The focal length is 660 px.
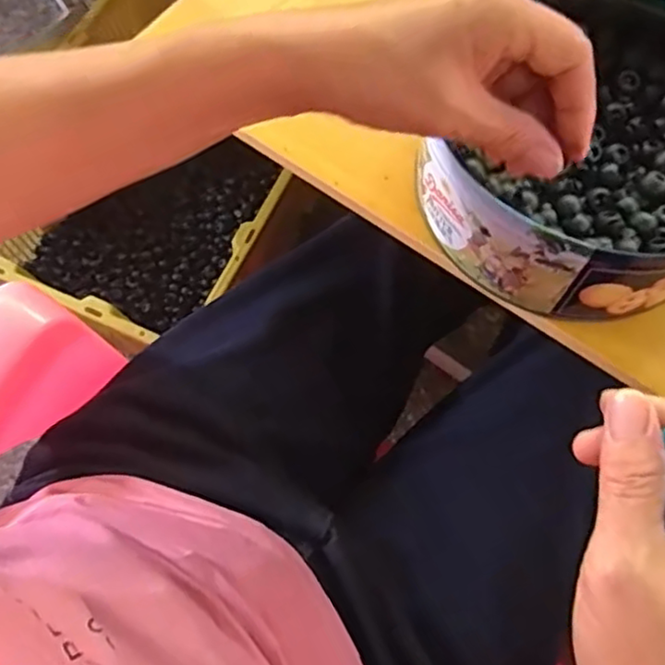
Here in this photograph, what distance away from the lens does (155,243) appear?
86.3 cm

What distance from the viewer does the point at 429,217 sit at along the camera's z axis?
391 mm

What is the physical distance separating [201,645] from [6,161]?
0.760 ft

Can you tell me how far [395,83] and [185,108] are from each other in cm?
9.2

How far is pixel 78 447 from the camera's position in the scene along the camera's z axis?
0.47 m

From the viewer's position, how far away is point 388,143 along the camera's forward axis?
430 mm

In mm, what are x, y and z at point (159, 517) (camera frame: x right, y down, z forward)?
(-100, 107, 385)

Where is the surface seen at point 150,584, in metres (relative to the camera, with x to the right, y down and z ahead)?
(-0.088, 0.121, 0.321)

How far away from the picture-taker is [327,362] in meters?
0.50

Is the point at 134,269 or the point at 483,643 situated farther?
the point at 134,269

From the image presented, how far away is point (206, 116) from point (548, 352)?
0.32 metres

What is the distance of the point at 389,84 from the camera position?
0.873 feet

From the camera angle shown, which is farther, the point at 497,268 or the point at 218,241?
the point at 218,241

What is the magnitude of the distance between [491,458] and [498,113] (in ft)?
0.89

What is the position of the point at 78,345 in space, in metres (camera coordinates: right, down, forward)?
(-0.179, 0.009, 0.470)

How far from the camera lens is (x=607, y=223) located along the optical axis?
36.6cm

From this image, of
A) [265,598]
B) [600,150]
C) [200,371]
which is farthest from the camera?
[200,371]

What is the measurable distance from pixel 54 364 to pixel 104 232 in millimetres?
475

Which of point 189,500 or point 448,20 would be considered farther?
point 189,500

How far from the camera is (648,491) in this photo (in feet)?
0.77

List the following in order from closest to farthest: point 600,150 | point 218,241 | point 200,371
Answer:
point 600,150
point 200,371
point 218,241

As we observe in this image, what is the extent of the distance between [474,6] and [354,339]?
28.9cm

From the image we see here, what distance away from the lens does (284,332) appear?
0.50m
